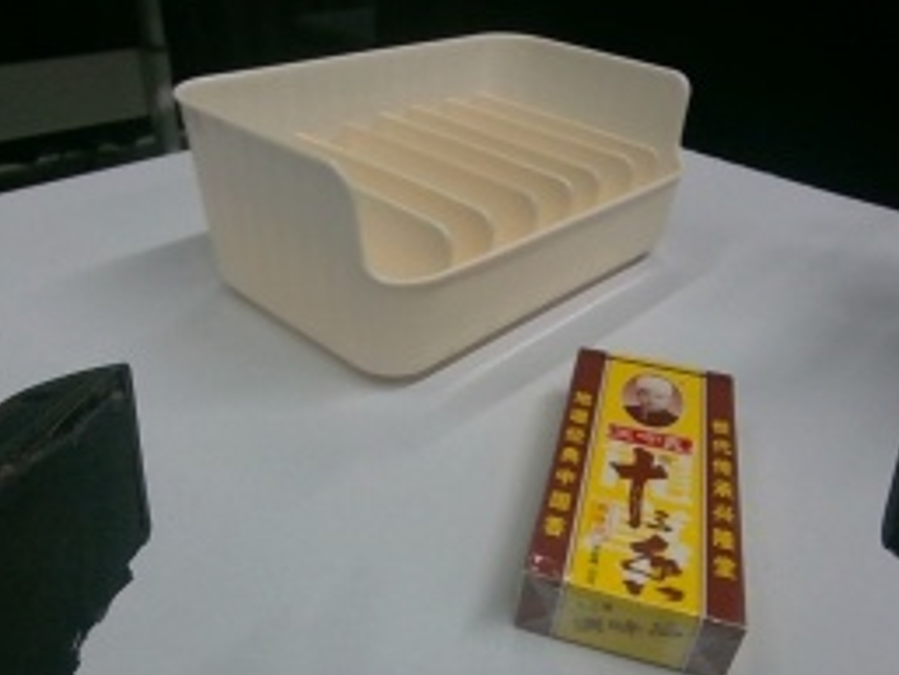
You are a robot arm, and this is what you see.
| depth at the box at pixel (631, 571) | 20.3 centimeters. |
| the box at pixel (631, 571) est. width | 5.6 centimeters. |
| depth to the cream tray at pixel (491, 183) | 32.8 centimeters. |
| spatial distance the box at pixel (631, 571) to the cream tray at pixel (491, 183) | 18.6 centimeters. |
